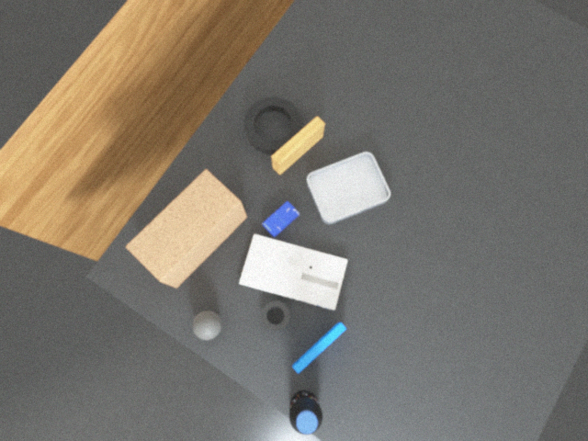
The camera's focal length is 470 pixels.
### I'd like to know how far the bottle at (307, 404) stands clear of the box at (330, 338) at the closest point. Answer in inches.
~1.3 in.

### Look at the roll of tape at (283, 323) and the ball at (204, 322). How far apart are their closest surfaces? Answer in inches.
~2.8 in.

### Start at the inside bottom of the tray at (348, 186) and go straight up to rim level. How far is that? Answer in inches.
~0.6 in.

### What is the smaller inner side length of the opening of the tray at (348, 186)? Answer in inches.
~3.9 in.

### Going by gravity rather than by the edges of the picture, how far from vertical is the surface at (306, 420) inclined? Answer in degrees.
~90 deg.

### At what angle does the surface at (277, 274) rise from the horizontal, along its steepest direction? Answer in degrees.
~0 deg.

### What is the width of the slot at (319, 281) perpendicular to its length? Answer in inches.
~0.5 in.

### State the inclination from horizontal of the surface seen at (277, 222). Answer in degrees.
~1 deg.

